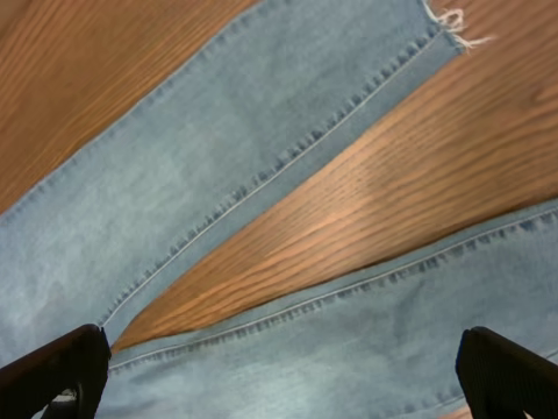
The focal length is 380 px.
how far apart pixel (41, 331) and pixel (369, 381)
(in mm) 425
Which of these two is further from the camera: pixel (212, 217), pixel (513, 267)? pixel (212, 217)
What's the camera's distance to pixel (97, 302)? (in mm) 463
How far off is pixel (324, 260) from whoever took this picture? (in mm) 367
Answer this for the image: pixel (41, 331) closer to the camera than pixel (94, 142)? no
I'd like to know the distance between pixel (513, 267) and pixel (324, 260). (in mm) 163
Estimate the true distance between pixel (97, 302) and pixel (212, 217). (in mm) 199
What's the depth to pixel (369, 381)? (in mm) 375
